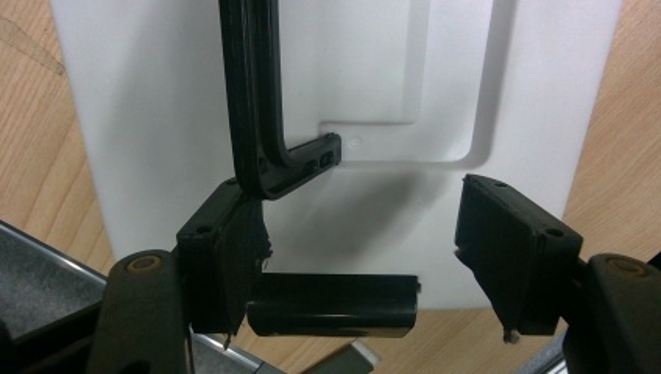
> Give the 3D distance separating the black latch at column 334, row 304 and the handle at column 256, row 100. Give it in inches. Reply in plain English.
Going straight from the black latch at column 334, row 304 to the handle at column 256, row 100 covers 3.7 inches.
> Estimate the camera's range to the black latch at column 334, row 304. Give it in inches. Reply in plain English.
The z-distance from the camera to the black latch at column 334, row 304 is 5.3 inches.
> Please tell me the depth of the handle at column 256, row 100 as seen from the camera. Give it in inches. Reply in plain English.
The z-distance from the camera to the handle at column 256, row 100 is 2.7 inches.
